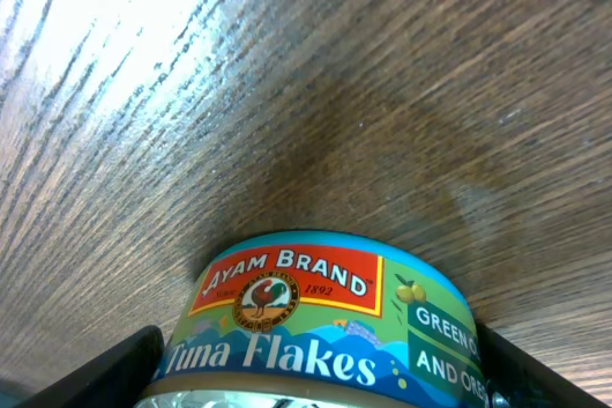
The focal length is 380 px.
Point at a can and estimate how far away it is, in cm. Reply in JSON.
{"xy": [319, 339], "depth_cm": 6.1}
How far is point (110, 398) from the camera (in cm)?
7.0
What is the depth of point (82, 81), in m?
0.06
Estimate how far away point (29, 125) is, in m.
0.07
